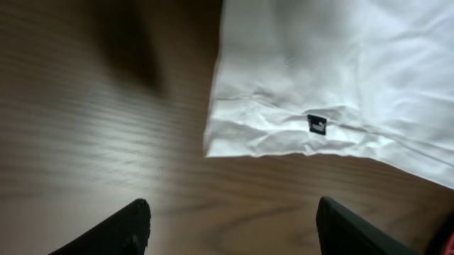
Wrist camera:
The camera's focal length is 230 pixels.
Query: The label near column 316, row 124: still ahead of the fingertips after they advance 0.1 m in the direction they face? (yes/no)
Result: no
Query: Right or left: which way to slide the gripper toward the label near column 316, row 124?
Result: right
